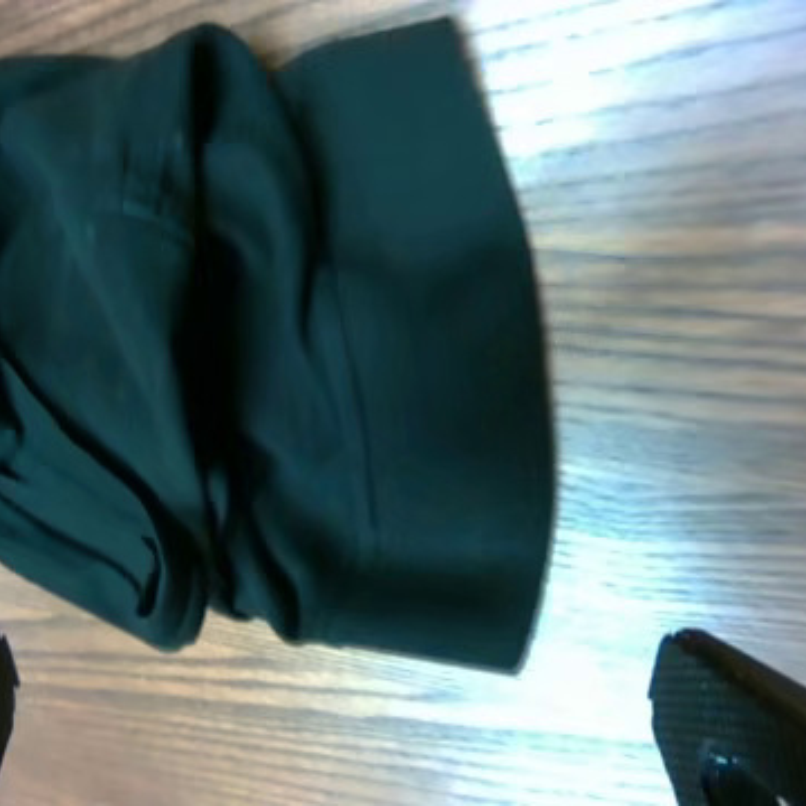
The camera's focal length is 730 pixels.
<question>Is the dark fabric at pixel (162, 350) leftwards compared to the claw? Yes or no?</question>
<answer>Yes.</answer>
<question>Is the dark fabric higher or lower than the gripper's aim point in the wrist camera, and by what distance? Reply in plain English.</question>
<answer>It's 7 millimetres up.</answer>
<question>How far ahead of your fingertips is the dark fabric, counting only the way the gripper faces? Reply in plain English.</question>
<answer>99 millimetres forward.</answer>
